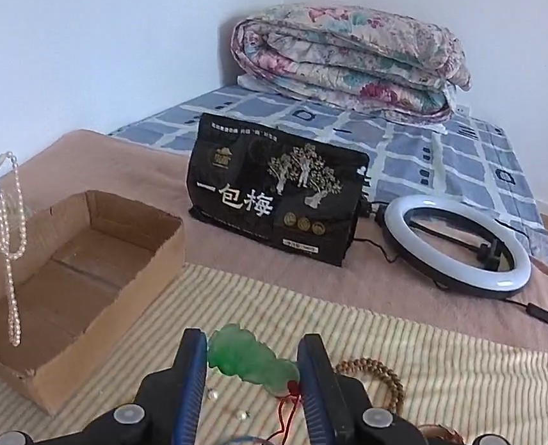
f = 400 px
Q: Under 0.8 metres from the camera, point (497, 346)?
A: Yes.
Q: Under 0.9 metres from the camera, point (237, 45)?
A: No.
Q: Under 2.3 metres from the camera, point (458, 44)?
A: Yes.
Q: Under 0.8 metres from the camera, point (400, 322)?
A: Yes.
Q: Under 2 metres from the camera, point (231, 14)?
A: Yes.
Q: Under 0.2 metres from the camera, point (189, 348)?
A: Yes.
